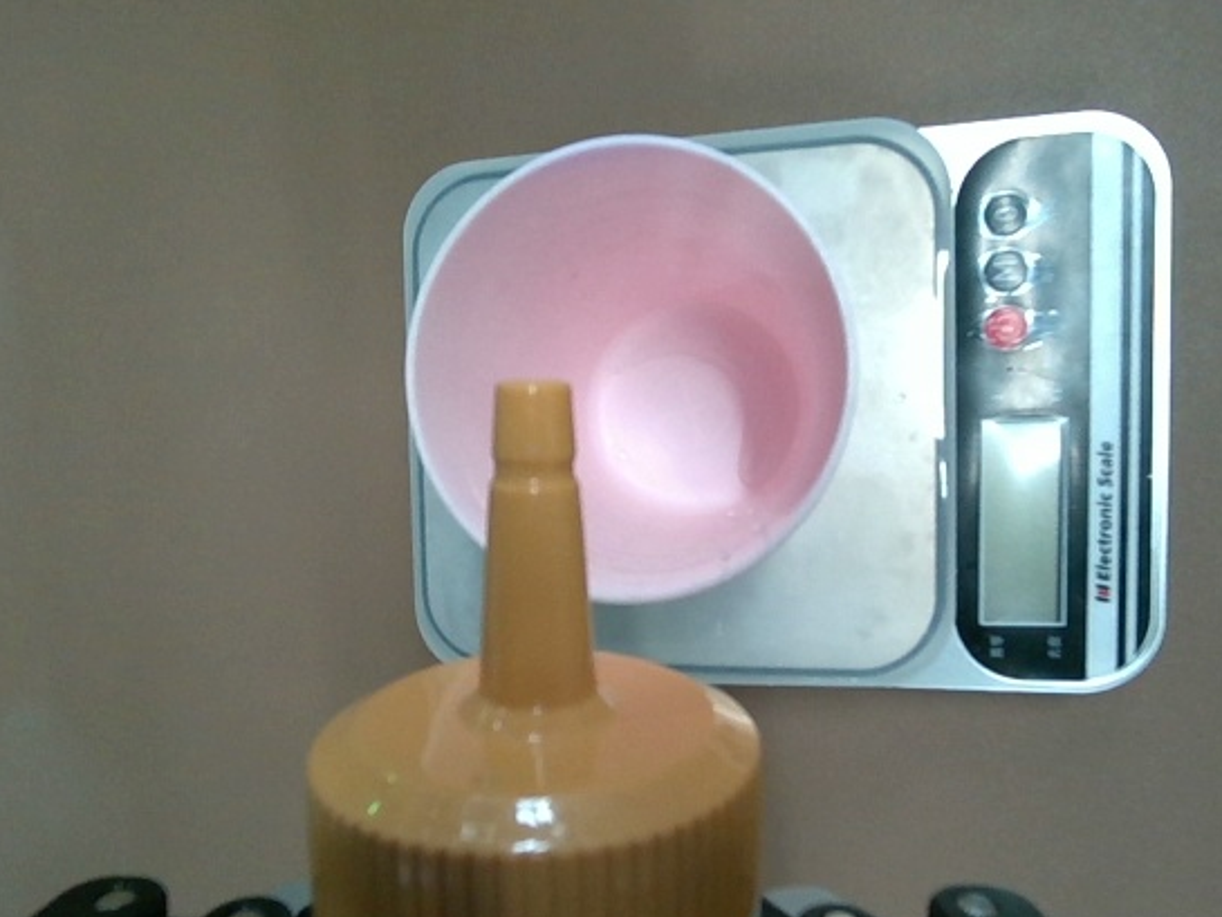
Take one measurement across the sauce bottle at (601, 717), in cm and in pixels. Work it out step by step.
True size ≈ 4.9 cm
Opposite edges: (337, 717), (750, 717)
Size in the image = 750 − 337 = 413 px
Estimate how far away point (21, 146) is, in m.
0.310
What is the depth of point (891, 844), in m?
0.258
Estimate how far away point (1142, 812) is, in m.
0.242
